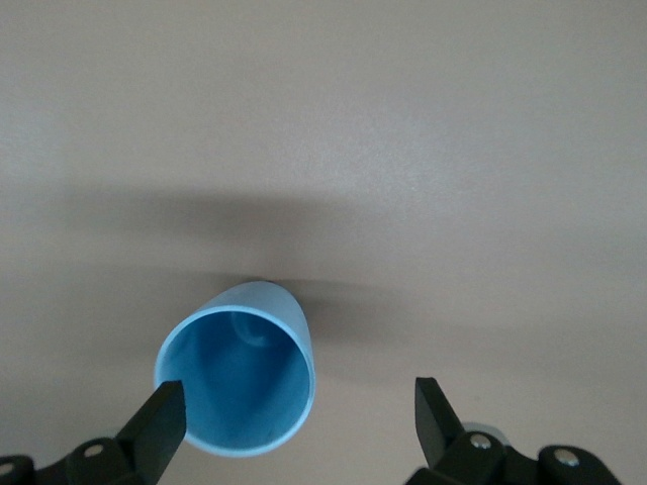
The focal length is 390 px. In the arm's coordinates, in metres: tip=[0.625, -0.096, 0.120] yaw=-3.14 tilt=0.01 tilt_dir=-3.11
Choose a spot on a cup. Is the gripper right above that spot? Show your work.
Cup: pixel (239, 354)
Spot straight below the gripper: (302, 361)
Offset right in the picture ≈ -0.049 m
Offset up in the picture ≈ -0.029 m
Picture right, in the arm's axes = (cos(yaw), sin(yaw)) = (cos(-3.14), sin(-3.14)) = (-1.000, -0.002)
Picture up, in the arm's axes = (-sin(yaw), cos(yaw)) = (0.002, -1.000)
Move = offset right * picture right + offset up * picture up = -0.049 * (-1.000, -0.002) + (-0.029) * (0.002, -1.000) = (0.049, 0.029) m
Target = tip + move = (0.625, -0.096) + (0.049, 0.029) = (0.674, -0.067) m
Distance to move = sqrt(0.049^2 + 0.029^2) = 0.057 m
Lined up (within 0.02 m)? 0.057 >= 0.02, so no
